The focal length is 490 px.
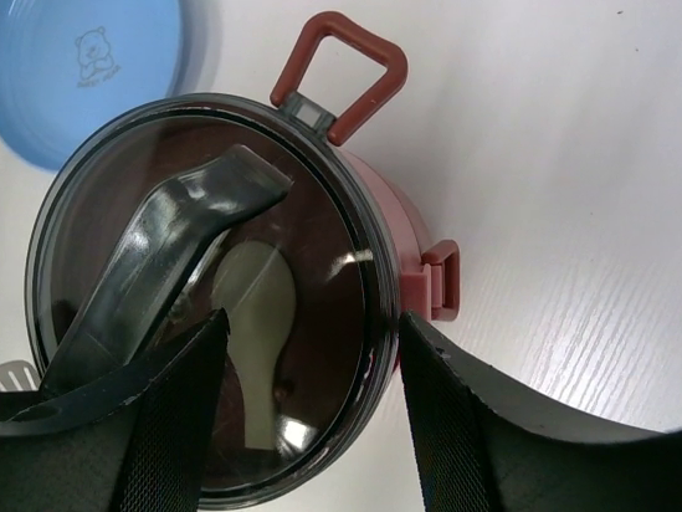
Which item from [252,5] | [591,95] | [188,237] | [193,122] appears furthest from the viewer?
[252,5]

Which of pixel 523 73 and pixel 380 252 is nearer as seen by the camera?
pixel 380 252

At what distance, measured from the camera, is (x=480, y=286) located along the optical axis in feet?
1.01

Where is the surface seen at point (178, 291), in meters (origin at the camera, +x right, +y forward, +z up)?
(-0.046, 0.135, -0.010)

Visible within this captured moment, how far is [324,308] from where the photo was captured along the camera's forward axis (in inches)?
6.20

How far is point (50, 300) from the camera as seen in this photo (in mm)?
176

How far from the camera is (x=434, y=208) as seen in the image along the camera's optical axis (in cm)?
31.4

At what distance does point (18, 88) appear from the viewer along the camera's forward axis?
395 mm

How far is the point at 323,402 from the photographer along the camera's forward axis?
157 millimetres

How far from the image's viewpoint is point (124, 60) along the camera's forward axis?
369 millimetres

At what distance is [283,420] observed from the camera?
16.4cm

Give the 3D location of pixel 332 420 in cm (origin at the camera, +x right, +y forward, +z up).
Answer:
(-0.3, 15.5, -5.2)

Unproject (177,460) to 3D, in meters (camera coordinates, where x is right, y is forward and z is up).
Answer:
(-0.033, 0.097, -0.041)

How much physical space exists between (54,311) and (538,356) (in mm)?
263

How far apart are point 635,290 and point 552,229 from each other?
5.7 centimetres

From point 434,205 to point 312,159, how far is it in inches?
6.99

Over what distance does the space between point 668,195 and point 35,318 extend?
32.1cm

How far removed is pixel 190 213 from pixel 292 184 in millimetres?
34

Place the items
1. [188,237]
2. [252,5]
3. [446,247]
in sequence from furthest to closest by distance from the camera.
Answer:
[252,5] > [446,247] > [188,237]

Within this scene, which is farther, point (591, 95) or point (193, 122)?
point (591, 95)

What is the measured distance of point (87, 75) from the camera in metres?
0.38

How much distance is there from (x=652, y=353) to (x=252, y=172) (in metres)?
0.26

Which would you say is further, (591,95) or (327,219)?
(591,95)
